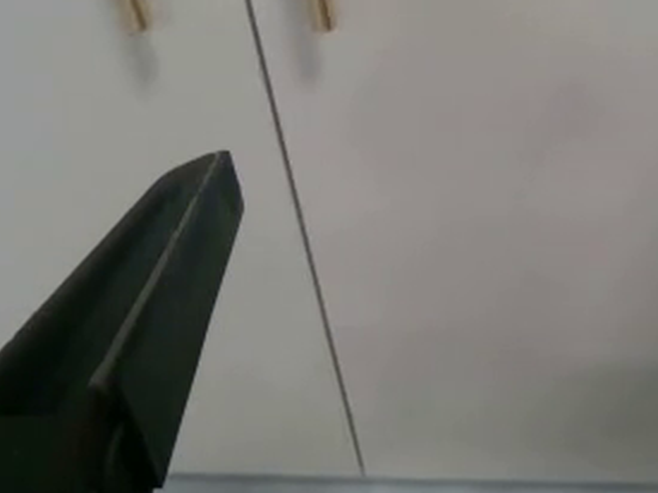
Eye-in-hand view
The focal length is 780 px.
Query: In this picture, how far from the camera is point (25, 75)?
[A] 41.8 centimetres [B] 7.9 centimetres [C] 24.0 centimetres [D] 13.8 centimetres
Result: [A] 41.8 centimetres
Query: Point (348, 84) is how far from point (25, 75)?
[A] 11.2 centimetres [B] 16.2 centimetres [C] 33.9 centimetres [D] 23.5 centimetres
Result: [B] 16.2 centimetres
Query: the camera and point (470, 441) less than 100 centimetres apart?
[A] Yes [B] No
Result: [A] Yes
